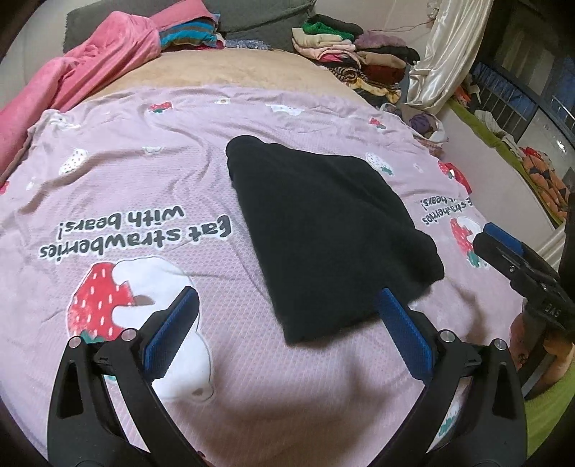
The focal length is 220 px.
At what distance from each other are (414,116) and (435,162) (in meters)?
1.097

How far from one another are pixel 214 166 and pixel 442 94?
1.806 m

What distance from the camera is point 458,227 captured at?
0.366m

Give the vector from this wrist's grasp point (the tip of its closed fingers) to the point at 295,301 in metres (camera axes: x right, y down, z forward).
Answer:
(0.007, 0.023, 0.036)

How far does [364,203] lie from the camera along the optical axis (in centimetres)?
23.8

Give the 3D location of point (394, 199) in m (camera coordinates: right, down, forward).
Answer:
(0.147, -0.040, 0.276)

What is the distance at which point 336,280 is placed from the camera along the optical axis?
0.166m

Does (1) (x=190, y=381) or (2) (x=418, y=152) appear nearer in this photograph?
(1) (x=190, y=381)

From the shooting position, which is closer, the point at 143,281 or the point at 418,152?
the point at 143,281

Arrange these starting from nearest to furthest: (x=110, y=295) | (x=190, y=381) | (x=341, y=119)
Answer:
(x=190, y=381), (x=110, y=295), (x=341, y=119)

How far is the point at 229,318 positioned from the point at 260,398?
0.252ft

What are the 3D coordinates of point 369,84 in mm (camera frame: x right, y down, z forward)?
(641, -1122, 1369)

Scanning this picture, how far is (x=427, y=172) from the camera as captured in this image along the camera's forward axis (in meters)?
0.483

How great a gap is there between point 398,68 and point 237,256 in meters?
2.030

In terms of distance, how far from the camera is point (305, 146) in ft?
1.257

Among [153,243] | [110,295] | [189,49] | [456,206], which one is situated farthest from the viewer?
[189,49]

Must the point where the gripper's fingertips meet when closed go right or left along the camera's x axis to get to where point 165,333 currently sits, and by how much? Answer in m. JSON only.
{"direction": "left", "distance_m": 0.048}

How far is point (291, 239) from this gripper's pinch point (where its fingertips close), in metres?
0.069

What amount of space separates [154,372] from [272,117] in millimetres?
474

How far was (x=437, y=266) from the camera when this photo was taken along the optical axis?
0.208 m

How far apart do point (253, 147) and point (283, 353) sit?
0.783 feet

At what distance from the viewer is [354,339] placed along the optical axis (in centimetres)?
19.0

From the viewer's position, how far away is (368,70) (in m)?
1.299

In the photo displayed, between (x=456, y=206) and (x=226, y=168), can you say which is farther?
(x=456, y=206)

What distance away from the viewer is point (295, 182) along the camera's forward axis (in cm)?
23.3

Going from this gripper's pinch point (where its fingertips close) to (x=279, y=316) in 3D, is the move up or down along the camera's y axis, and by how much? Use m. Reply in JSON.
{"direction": "down", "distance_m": 0.044}

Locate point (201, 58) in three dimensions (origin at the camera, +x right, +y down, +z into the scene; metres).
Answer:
(-0.439, -0.868, 0.817)
